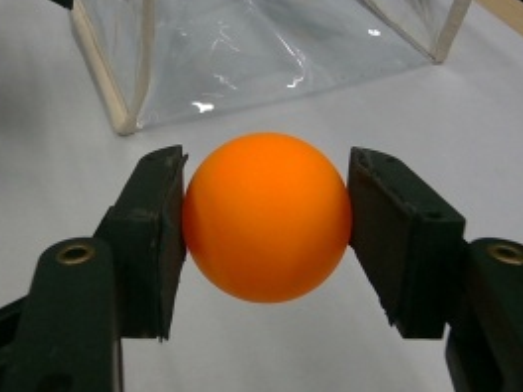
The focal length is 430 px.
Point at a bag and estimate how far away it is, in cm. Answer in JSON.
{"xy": [238, 12], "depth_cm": 34.0}
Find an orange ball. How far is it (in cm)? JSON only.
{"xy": [264, 206], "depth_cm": 7.7}
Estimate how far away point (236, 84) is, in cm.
28.5
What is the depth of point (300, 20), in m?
0.344
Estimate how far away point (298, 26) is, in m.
0.338
